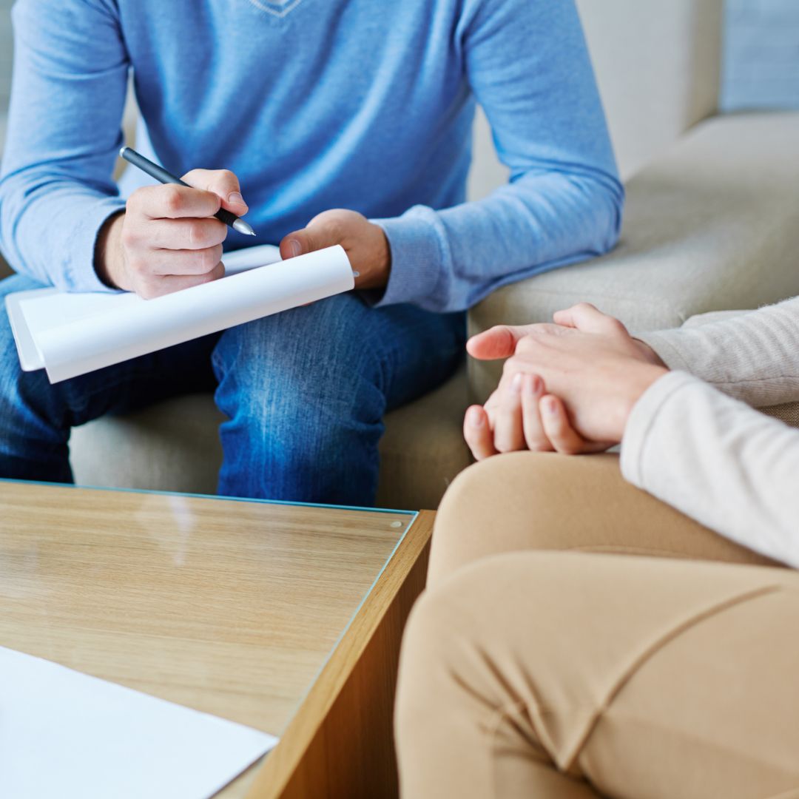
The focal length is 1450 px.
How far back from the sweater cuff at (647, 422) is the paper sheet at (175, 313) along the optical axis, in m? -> 0.173 meters
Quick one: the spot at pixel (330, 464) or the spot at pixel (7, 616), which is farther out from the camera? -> the spot at pixel (330, 464)
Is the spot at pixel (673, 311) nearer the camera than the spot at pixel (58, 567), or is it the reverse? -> the spot at pixel (58, 567)
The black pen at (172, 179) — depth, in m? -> 1.337 meters
